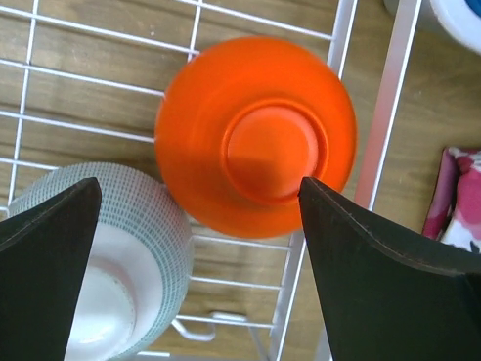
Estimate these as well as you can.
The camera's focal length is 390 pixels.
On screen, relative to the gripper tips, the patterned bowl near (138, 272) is lower.
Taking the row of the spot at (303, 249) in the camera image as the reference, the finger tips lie above it.
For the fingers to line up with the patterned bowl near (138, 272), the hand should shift 0.03 m to the left.
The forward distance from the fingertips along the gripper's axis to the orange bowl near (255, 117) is 0.03 m.
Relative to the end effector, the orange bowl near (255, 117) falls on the right.
